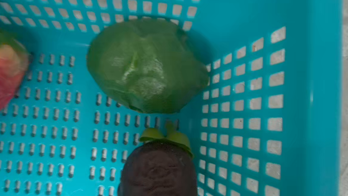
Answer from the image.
Give me the range from the camera to the dark green avocado at (x=146, y=66). Report lengths in mm. Reply in plain English.
Answer: Its depth is about 126 millimeters.
Give me the range from the camera to the black oval fruit at (x=158, y=184). Report lengths in mm. Reply in plain English.
Answer: Its depth is about 129 millimeters.
open gripper how much for the dark green avocado at (x=146, y=66)? Report lengths in mm. Reply in plain English.
Answer: 67 millimeters, roughly.
